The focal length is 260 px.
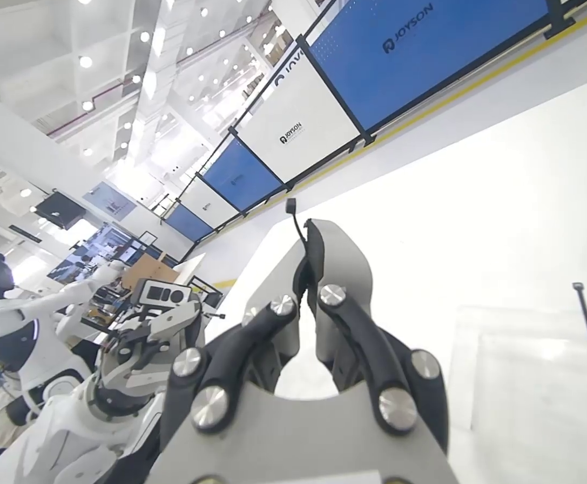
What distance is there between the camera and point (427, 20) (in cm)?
162.7

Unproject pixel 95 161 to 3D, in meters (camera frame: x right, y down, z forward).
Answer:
(-4.714, -1.966, 6.245)

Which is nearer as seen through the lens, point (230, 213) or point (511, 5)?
point (511, 5)

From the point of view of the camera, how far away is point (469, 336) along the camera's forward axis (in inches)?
8.57

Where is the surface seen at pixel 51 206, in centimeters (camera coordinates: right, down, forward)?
(-390.7, -59.2, 427.5)

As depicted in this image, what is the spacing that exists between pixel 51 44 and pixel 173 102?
2105 millimetres

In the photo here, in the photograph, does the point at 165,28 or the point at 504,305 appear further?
the point at 165,28

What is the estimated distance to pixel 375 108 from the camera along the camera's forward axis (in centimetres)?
217.8

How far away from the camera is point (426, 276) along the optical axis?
11.56 inches

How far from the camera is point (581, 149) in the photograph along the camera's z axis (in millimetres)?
242

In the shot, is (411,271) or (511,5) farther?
(511,5)

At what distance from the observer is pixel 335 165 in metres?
2.58

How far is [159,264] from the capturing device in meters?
1.69

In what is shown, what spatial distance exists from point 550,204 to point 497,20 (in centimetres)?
222.0

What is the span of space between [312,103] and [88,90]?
599.4cm

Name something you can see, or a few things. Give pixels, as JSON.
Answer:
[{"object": "clear tray", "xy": [466, 368]}]

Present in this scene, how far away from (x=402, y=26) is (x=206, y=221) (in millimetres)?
3904

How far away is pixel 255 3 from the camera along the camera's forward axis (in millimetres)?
6125
